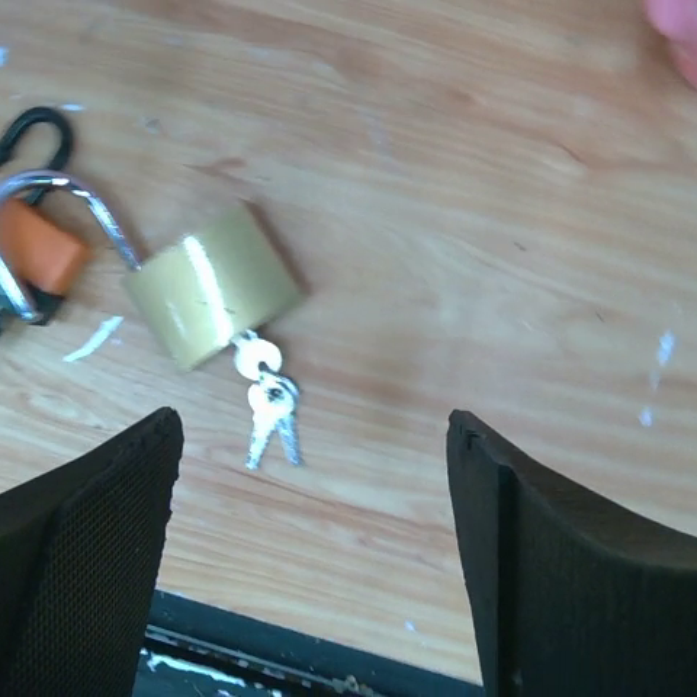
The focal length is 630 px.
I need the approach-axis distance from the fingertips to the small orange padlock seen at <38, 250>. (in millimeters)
124 mm from the fingertips.
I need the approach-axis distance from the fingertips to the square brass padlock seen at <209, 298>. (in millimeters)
112 mm from the fingertips.
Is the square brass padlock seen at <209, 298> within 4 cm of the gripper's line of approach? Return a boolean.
false
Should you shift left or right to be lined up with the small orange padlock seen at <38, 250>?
left
